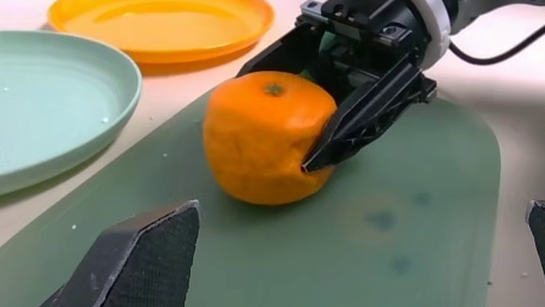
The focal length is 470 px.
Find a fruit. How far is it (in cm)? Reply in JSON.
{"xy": [266, 116], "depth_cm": 21.0}
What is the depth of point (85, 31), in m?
0.398
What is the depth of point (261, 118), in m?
0.210
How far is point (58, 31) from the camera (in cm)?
37.4
